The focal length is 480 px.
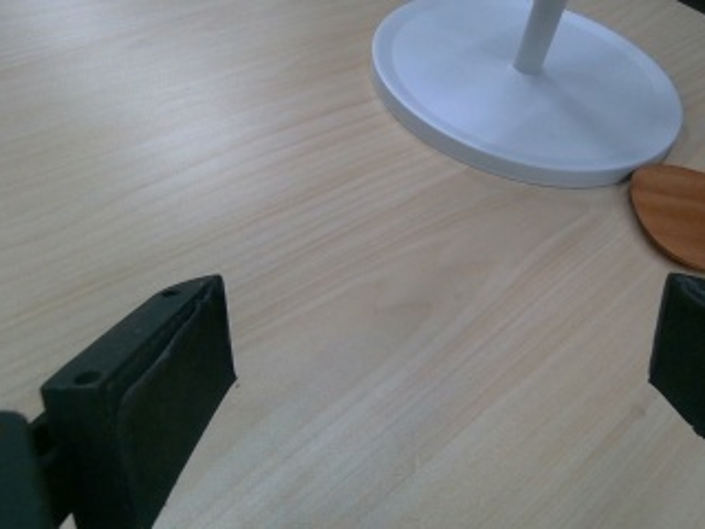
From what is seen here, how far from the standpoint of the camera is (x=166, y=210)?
0.740 ft

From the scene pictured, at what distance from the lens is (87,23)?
31.7cm

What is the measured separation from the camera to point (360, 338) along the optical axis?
0.627 feet

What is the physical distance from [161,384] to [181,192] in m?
0.18

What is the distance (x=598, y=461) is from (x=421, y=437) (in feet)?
0.21

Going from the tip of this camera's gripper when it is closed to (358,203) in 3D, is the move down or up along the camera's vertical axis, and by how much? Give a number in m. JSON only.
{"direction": "up", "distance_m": 0.036}

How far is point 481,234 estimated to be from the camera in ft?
0.75

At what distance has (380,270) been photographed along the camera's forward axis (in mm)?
212

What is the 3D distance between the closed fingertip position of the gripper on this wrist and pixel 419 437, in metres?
0.08

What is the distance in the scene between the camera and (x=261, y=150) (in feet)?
0.84

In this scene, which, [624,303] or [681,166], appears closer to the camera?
[624,303]

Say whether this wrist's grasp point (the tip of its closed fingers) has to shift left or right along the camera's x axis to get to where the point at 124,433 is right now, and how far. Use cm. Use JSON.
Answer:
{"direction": "left", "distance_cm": 4.9}

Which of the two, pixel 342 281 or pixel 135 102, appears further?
pixel 135 102

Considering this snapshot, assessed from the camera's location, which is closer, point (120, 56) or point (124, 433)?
point (124, 433)

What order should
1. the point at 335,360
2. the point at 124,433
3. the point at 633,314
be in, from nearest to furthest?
the point at 124,433
the point at 335,360
the point at 633,314

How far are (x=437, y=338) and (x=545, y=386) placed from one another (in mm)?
46

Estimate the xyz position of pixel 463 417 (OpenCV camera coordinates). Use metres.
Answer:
(0.041, 0.057, 0.173)

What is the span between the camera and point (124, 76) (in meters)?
0.29

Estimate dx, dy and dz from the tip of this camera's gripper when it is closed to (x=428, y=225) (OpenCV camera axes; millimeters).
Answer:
(18, -25, 119)

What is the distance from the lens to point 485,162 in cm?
25.3

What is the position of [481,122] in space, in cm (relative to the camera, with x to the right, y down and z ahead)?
(7.4, -8.1, 26.7)

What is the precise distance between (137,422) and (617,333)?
197mm

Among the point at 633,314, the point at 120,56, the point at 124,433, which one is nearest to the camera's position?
the point at 124,433

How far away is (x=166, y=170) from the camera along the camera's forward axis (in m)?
0.24

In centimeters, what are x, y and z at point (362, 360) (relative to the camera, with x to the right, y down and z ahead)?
(0.4, 3.7, 18.5)

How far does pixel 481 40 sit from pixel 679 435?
0.883 ft

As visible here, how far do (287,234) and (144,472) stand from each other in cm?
16.0
